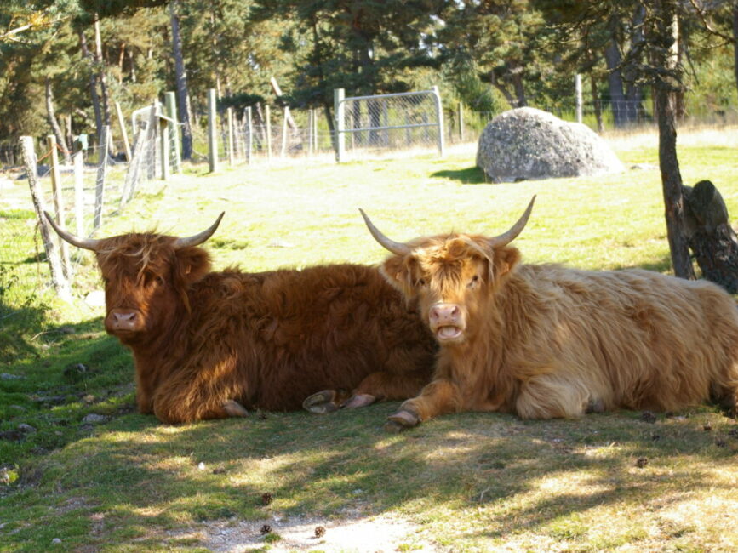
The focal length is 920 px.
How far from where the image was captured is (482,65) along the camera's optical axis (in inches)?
1387

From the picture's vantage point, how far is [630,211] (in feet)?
46.4

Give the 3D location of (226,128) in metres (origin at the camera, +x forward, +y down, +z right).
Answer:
(34.51, -5.58, -5.37)

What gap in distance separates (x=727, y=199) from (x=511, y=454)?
10.2 metres

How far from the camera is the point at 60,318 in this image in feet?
35.2

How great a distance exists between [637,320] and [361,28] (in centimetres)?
3389

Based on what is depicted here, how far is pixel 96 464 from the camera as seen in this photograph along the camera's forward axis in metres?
5.76

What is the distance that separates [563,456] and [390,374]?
191 centimetres

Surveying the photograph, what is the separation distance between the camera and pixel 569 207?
49.9ft

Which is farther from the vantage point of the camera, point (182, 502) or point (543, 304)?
point (543, 304)

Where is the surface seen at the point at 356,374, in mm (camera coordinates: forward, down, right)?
(6902, 742, -96)

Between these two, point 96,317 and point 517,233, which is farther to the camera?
point 96,317

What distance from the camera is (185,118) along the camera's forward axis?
1494 inches

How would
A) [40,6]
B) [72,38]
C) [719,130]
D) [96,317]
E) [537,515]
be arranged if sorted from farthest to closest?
[72,38], [719,130], [96,317], [40,6], [537,515]

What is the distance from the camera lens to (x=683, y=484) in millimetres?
4676

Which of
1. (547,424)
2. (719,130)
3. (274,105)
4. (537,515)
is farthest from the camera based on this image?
(274,105)

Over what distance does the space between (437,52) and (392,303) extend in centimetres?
3345

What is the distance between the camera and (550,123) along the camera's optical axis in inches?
757

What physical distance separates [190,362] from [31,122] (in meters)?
44.9

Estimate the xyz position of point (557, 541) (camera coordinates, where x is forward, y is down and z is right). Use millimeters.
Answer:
(4230, 1221, 870)

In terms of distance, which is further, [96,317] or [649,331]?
[96,317]

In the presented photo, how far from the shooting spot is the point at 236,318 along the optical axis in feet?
23.2

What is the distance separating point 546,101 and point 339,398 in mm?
35013
